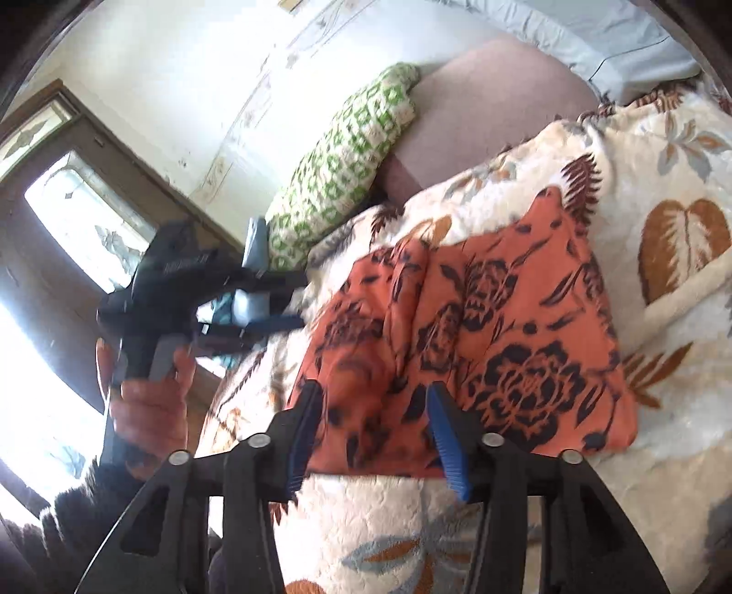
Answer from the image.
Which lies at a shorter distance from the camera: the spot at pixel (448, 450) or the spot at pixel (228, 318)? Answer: spot at pixel (448, 450)
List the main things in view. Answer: Floral cloth, blanket, cushions, door, hand, black grippers
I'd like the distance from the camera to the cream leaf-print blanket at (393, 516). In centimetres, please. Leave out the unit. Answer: 17.7
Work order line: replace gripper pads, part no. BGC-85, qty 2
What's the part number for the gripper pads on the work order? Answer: The part number is BGC-85.
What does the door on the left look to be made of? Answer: It looks like dark wood with glass panes.
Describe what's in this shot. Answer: A wrist or gripper camera looks at an orange-red floral cloth on a leaf-print blanket, with a hand holding a second black gripper at the left and cushions behind.
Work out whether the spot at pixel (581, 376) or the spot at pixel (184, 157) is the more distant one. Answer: spot at pixel (184, 157)
